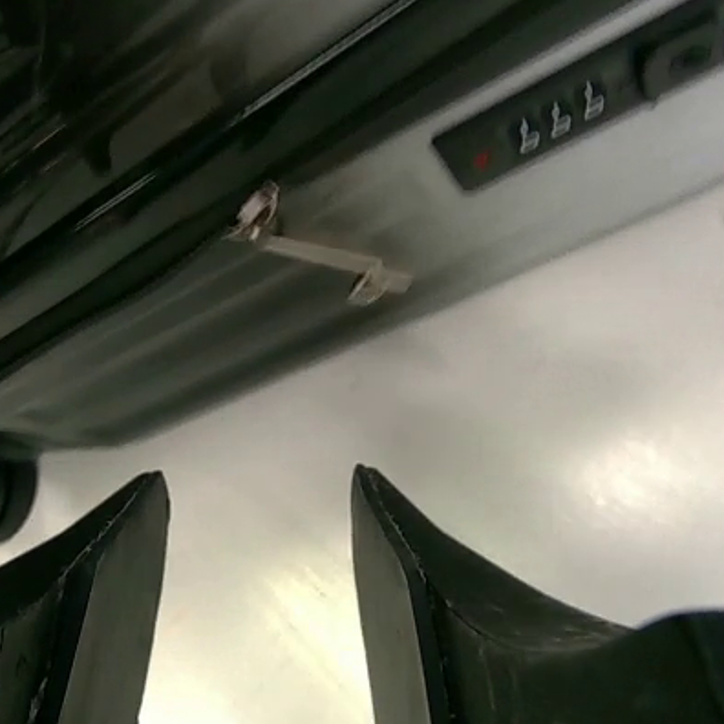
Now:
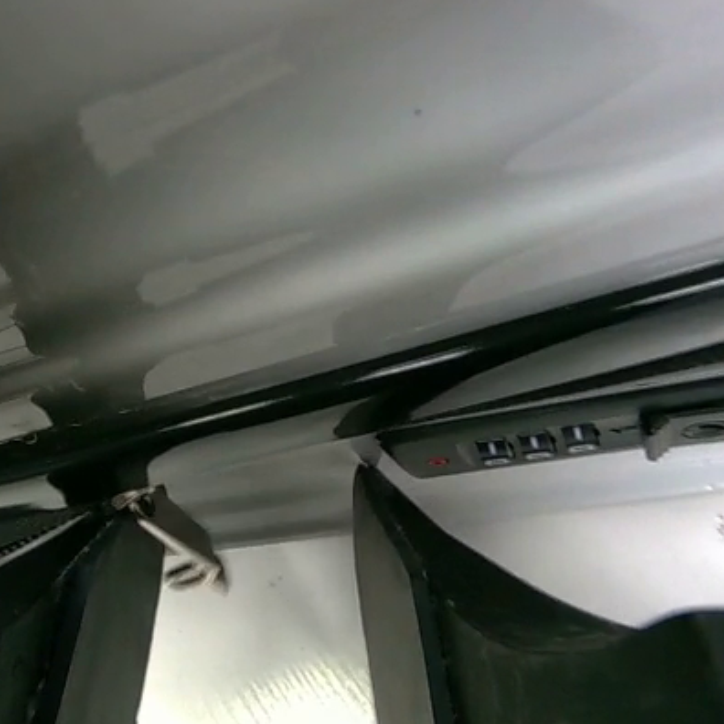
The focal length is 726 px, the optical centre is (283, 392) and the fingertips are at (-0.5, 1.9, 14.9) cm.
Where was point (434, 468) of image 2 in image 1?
[479, 172]
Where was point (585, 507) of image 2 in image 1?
[623, 223]
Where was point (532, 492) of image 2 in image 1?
[576, 203]
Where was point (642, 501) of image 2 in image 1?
[666, 214]
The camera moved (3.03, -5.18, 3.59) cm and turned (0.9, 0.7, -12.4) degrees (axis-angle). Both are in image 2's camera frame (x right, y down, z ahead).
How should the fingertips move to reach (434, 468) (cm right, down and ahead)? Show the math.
In image 1: (479, 172)
Lens distortion: small
With the camera's turn undone = (479, 172) rotated by (-0.9, -0.7, 12.4) degrees = (510, 231)
Disparity in y = 231 − 468 = -237 px
Pixels from centre = 231 − 392 = -161 px
Depth = (focal length × move down − pixels from centre × move ahead) / disparity = (726 × (-5.18) − (-161) × 3.59) / (-237) = (-3760.68 − (-577.99)) / (-237) = -3182.69 / (-237) = 13.4 cm
Right of the camera = (x − centre x) × depth / focal length = (434 − 283) × 13.4 / 726 = 2.8 cm
Down from the camera = (y − centre y) × depth / focal length = (468 − 392) × 13.4 / 726 = 1.4 cm
Offset = (right, down, depth) − fingertips = (2.8, 1.4, 13.4) − (-0.5, 1.9, 14.9) = (3.3, -0.5, -1.5) cm
Is that point where the fingertips would close? maybe
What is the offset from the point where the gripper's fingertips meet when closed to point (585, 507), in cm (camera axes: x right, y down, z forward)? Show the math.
In image 1: (623, 223)
Lens distortion: small
With the camera's turn undone = (623, 223) rotated by (-0.9, -0.7, 12.4) degrees = (638, 311)
Disparity in y = 311 − 507 = -196 px
Pixels from centre = 311 − 392 = -81 px
Depth = (focal length × move down − pixels from centre × move ahead) / disparity = (726 × (-5.18) − (-81) × 3.59) / (-196) = (-3760.68 − (-290.79)) / (-196) = -3469.89 / (-196) = 17.7 cm
Right of the camera = (x − centre x) × depth / focal length = (585 − 283) × 17.7 / 726 = 7.4 cm
Down from the camera = (y − centre y) × depth / focal length = (507 − 392) × 17.7 / 726 = 2.8 cm
Offset = (right, down, depth) − fingertips = (7.4, 2.8, 17.7) − (-0.5, 1.9, 14.9) = (7.9, 0.9, 2.8) cm
Is that point where the fingertips would close? no
